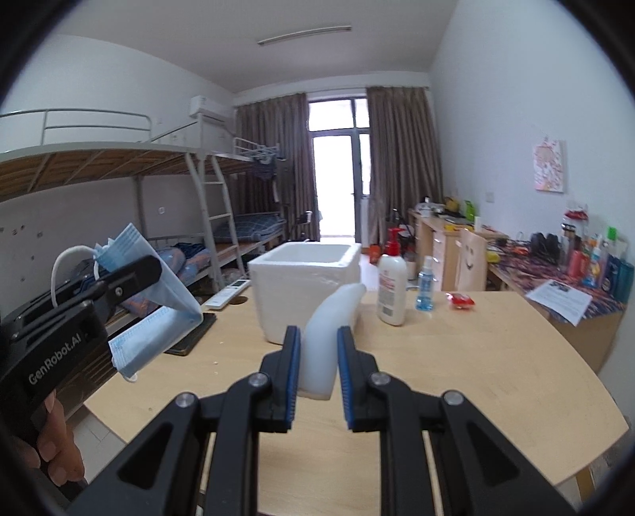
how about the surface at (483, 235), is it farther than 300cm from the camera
nope
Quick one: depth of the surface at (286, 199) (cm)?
361.4cm
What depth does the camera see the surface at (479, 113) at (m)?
1.540m
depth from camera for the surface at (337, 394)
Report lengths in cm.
32.0cm
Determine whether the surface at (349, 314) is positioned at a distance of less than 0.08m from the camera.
nope
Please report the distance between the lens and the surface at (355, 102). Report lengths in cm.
323.9cm
